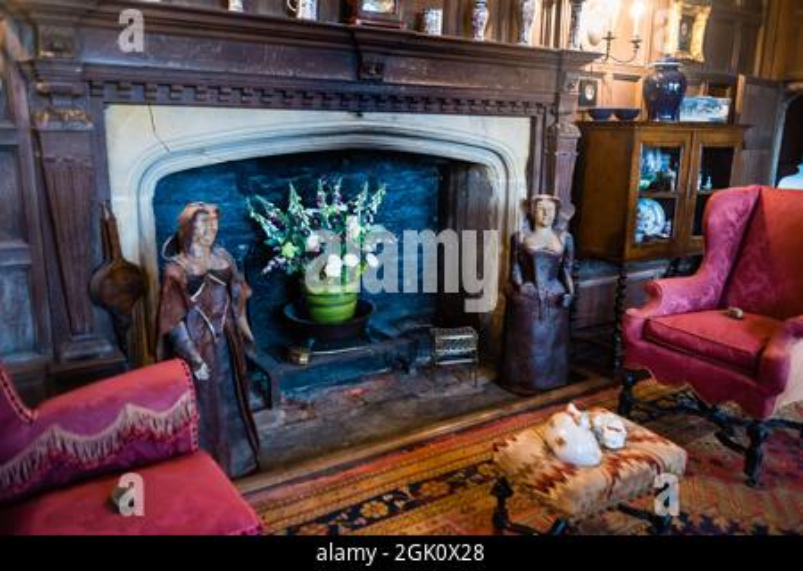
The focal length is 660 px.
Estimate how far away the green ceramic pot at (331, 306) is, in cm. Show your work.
Edge pixels: (304, 300), (358, 300)
Real size ≈ 26.5 cm
Apparent size = 358 - 304 = 54 px
Depth = focal length × real size / apparent size = 660 × 26.5 / 54 = 323.9 cm
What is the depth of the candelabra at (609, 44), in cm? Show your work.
Edge pixels: (602, 39), (641, 39)
Real size ≈ 22.6 cm
Apparent size = 641 - 602 = 39 px
Depth = focal length × real size / apparent size = 660 × 22.6 / 39 = 382.5 cm
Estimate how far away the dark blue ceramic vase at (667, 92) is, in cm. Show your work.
Edge pixels: (666, 55), (664, 121)
Real size ≈ 36.1 cm
Apparent size = √((666 - 664)² + (121 - 55)²) = 66 px
Depth = focal length × real size / apparent size = 660 × 36.1 / 66 = 361.0 cm
